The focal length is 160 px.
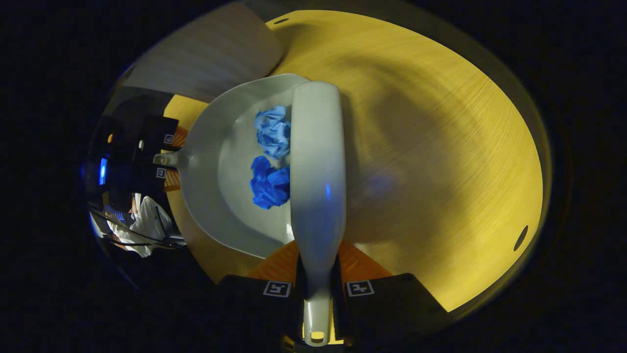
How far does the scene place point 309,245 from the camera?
88 millimetres

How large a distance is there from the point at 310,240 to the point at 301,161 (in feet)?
0.179

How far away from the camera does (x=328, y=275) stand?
0.087 m

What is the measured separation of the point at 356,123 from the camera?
136mm

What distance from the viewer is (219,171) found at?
0.639 feet

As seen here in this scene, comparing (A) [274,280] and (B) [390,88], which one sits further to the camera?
(B) [390,88]

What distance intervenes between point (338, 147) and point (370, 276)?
9.2cm

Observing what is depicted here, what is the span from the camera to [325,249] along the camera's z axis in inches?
3.44

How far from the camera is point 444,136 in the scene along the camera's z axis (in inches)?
4.18

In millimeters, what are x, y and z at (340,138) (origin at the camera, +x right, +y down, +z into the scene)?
(17, -31, 97)

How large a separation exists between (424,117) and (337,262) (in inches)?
6.39

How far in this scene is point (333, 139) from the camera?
0.308 feet

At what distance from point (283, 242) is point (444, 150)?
0.204 metres

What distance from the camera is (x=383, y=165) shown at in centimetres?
12.8

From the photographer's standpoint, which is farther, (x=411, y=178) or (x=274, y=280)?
(x=411, y=178)

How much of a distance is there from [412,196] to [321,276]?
0.105m

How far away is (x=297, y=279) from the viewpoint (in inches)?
2.87

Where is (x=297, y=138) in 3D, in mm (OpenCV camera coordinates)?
(-11, -30, 95)

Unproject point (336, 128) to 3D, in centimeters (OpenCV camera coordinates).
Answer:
(1.4, -3.8, 9.6)

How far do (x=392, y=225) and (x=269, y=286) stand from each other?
11.5 cm

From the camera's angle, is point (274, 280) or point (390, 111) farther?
point (390, 111)
